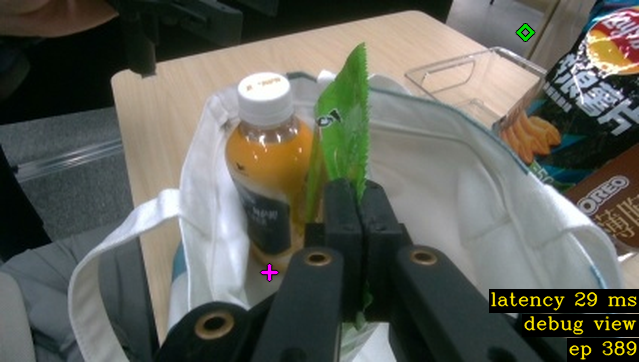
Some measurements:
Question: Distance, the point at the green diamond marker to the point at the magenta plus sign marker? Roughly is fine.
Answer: 231 cm.

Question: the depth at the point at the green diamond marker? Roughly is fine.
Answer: 194 cm.

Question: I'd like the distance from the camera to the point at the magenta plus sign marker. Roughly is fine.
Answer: 28 cm.

